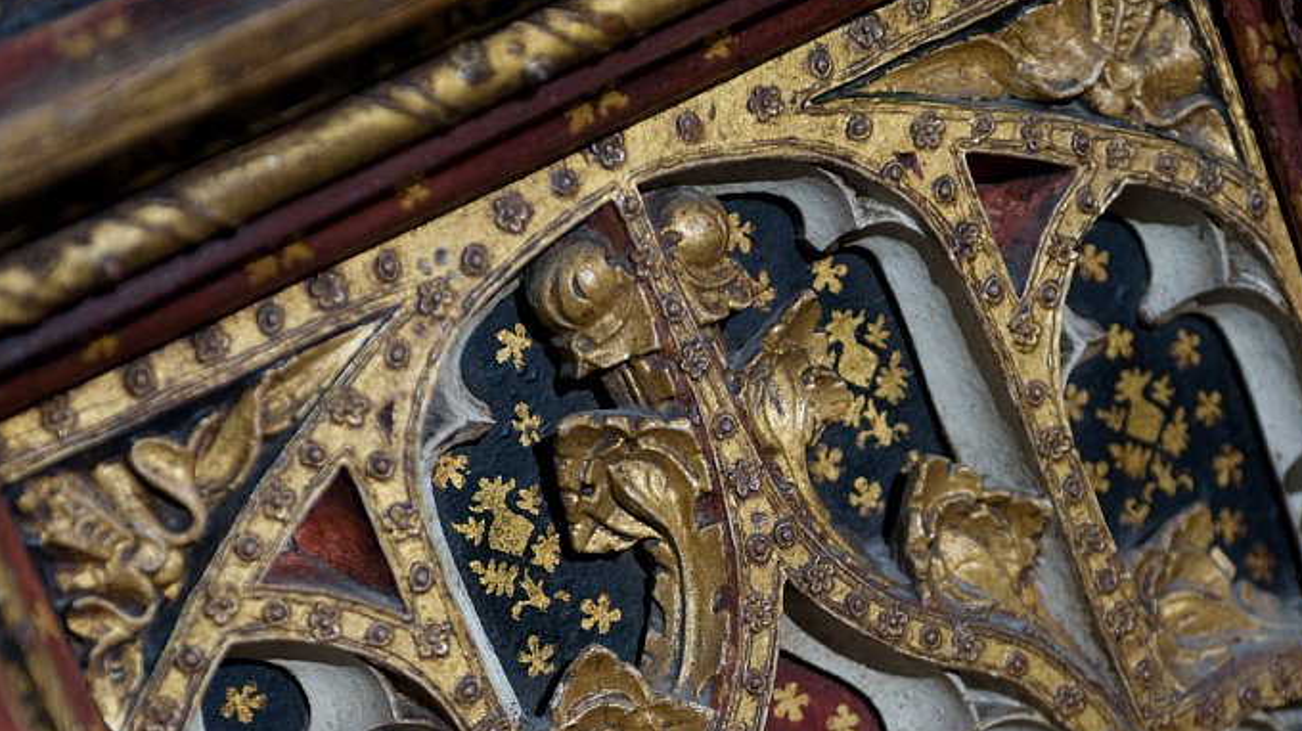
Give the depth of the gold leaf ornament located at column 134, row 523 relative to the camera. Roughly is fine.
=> Around 928 millimetres
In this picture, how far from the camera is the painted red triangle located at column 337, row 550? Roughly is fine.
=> Around 968 millimetres
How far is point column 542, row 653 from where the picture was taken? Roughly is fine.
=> Around 1014 millimetres
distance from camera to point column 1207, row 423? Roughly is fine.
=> Around 1146 millimetres
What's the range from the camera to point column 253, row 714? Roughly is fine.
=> Around 974 millimetres
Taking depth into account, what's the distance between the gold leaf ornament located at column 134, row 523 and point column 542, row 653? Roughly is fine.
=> Around 142 millimetres
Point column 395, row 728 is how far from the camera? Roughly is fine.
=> Around 987 millimetres
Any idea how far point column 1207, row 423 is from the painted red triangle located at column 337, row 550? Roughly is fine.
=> Around 329 millimetres
